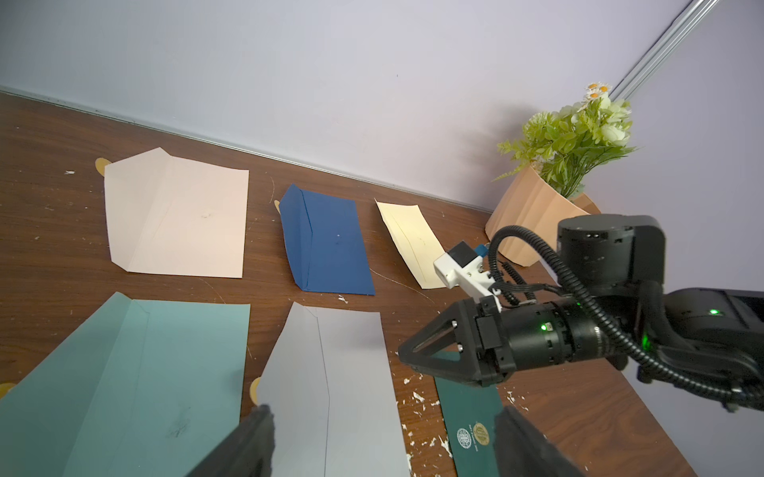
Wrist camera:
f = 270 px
- Checking: how far is the white envelope located at (176, 202) from my camera right now? No need to be exact. Reply in plain English.
- I'd estimate 0.37 metres.
- What's the left-right separation from the fingertips to the green envelope located at (128, 404)? No need to be exact. Reply in plain English.
- 0.21 metres to the left to line up with the green envelope located at (128, 404).
- Fingertips to the gold seal located at (478, 431): how far? No need to be exact. Reply in plain English.
- The gap is 0.32 metres.
- Is the blue envelope located at (319, 219) positioned to the left or right of the gripper in this frame? Reply in plain English.
- Pretty sure it's left.
- From the fingertips, how far forward (along the gripper axis) is the blue envelope located at (319, 219)? No need to be exact. Reply in plain English.
- About 0.38 metres.
- Find the left/right offset of the white envelope located at (176, 202) relative to the tips of the gripper. No need to be exact. Reply in plain English.
- Maybe 0.29 metres to the left.
